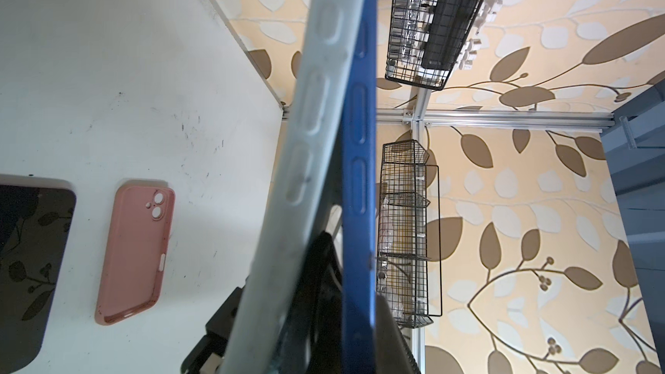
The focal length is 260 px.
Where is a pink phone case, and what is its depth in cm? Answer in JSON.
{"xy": [130, 284], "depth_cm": 32.1}
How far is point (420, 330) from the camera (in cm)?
59.7
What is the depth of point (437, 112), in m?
0.769
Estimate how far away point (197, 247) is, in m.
0.440
